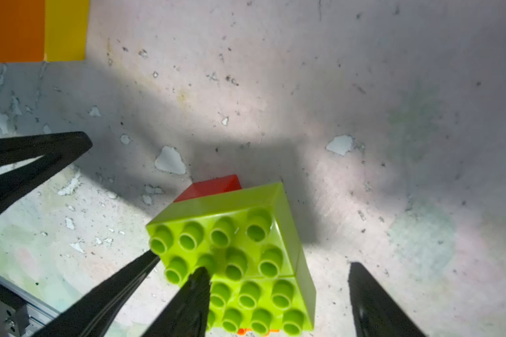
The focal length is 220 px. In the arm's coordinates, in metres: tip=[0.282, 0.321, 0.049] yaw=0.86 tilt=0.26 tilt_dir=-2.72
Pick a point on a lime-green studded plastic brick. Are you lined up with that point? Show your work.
Lime-green studded plastic brick: pixel (232, 232)
Spot straight below the gripper: (275, 272)
Offset right in the picture ≈ -0.017 m
Offset up in the picture ≈ 0.020 m
Picture right, in the arm's axes = (cos(yaw), sin(yaw)) = (cos(0.86), sin(0.86)) = (0.652, 0.758)
Picture up, in the arm's axes = (-sin(yaw), cos(yaw)) = (-0.758, 0.652)
Move = offset right * picture right + offset up * picture up = -0.017 * (0.652, 0.758) + 0.020 * (-0.758, 0.652) = (-0.026, 0.000) m
Goal = tip + move = (0.282, 0.321) + (-0.026, 0.000) = (0.256, 0.321) m
Distance to move = sqrt((-0.026)^2 + 0.000^2) = 0.026 m
Lined up (within 0.02 m)? 0.026 >= 0.02, so no
